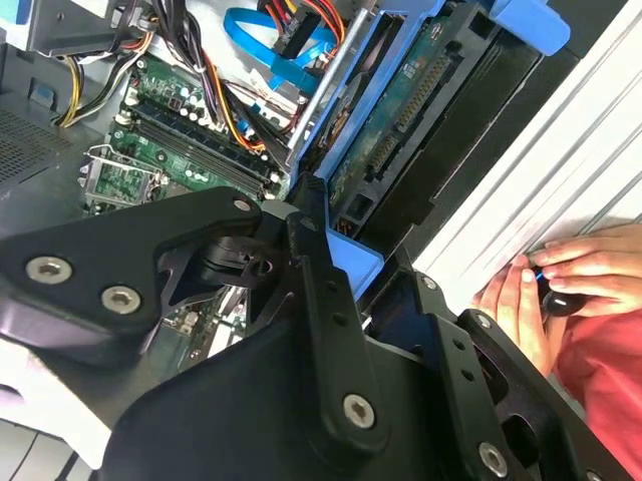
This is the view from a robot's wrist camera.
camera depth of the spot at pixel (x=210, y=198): 10.4 centimeters.
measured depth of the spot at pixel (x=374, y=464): 6.2 centimeters.
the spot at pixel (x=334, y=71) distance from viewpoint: 22.3 centimeters.
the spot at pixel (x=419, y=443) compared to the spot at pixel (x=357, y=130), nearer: The spot at pixel (x=419, y=443).
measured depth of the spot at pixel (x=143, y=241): 8.0 centimeters.
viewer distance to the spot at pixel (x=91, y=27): 26.2 centimeters.
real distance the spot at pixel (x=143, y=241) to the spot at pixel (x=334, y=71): 17.7 centimeters.
